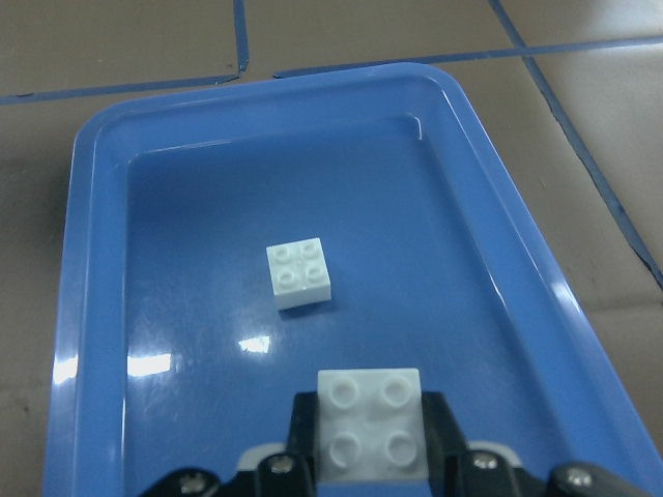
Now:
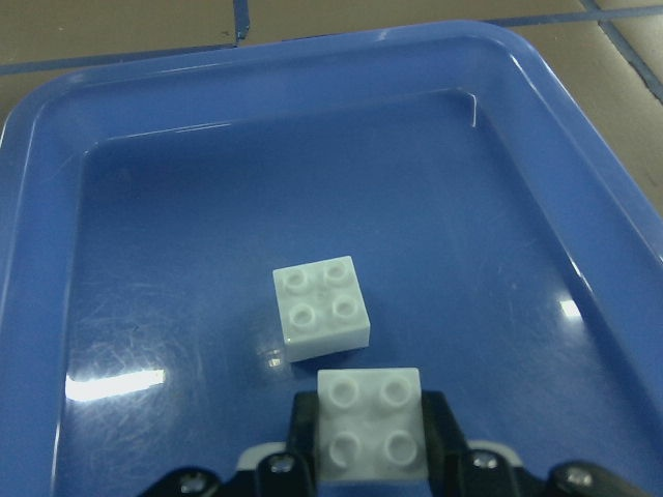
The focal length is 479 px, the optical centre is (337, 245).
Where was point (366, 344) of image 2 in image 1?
[329, 297]
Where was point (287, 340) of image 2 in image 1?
[276, 293]
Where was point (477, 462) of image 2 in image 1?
on the gripper
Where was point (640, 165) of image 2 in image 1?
[536, 173]
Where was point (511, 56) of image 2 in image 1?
[443, 93]
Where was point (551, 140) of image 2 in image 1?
[466, 156]
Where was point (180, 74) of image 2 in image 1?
[199, 105]
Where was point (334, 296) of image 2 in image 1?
[306, 264]
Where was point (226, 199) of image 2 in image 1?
[233, 197]
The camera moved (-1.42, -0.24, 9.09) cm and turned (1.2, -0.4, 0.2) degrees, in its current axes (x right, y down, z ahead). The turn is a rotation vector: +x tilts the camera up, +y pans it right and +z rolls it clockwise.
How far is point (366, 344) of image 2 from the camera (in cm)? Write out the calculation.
In image 1: (329, 297)
Lens distortion: small
With the camera's turn undone = (329, 297) rotated by (-1.2, 0.4, -0.2) degrees = (333, 307)
Parallax in y = 307 − 344 = -37 px
Pixels from centre = 307 − 245 = 62 px
Depth = (focal length × move down − pixels from centre × move ahead) / parallax = (479 × (-0.24) − 62 × 9.09) / (-37) = (-114.96 − 563.58) / (-37) = -678.54 / (-37) = 18.3 cm
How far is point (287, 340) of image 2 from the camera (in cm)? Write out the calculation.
In image 1: (276, 293)
Lens distortion: small
With the camera's turn undone = (276, 293) rotated by (-1.2, 0.4, -0.2) degrees = (279, 303)
Parallax in y = 303 − 340 = -37 px
Pixels from centre = 303 − 245 = 58 px
Depth = (focal length × move down − pixels from centre × move ahead) / parallax = (479 × (-0.24) − 58 × 9.09) / (-37) = (-114.96 − 527.22) / (-37) = -642.18 / (-37) = 17.4 cm
